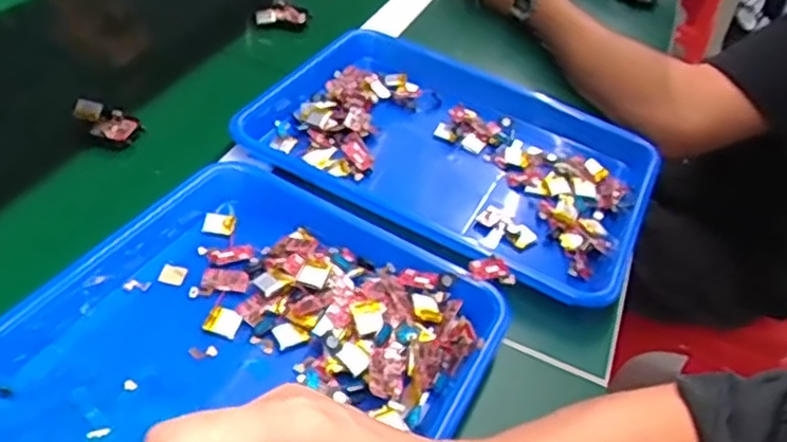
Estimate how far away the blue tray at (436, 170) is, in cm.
63.9
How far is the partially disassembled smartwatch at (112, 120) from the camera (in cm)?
58.5
